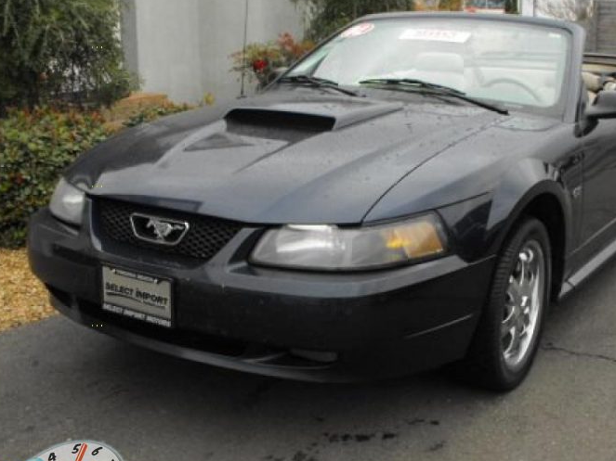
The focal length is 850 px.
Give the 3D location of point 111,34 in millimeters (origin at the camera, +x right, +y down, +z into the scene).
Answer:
(-1500, -1496, 6537)

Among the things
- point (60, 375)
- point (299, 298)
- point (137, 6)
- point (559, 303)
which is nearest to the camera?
point (299, 298)

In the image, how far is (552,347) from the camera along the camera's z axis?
13.1ft

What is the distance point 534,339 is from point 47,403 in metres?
2.01

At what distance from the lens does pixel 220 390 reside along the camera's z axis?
11.5 ft

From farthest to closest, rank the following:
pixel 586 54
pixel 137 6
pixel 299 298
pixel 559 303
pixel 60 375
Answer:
pixel 137 6 > pixel 586 54 > pixel 559 303 > pixel 60 375 > pixel 299 298

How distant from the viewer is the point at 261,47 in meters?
11.1

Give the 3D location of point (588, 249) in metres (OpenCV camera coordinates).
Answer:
(1.40, 0.10, 4.20)

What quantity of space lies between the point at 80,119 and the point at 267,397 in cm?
308

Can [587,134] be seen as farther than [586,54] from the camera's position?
No

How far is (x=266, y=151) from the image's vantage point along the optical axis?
3302mm

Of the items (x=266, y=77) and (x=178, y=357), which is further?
(x=266, y=77)

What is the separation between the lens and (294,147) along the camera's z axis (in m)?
3.33

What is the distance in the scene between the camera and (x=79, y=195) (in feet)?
11.2

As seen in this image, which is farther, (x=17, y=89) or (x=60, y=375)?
(x=17, y=89)

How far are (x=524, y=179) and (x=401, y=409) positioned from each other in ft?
3.36

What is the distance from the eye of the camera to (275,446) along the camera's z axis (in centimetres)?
310

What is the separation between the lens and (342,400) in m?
3.45

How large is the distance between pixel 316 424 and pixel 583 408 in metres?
1.07

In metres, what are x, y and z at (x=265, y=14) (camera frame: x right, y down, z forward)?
(-0.60, -3.04, 11.94)

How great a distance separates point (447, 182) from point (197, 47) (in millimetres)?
9654

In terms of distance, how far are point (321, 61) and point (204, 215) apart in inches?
80.8

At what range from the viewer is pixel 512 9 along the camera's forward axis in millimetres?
27808
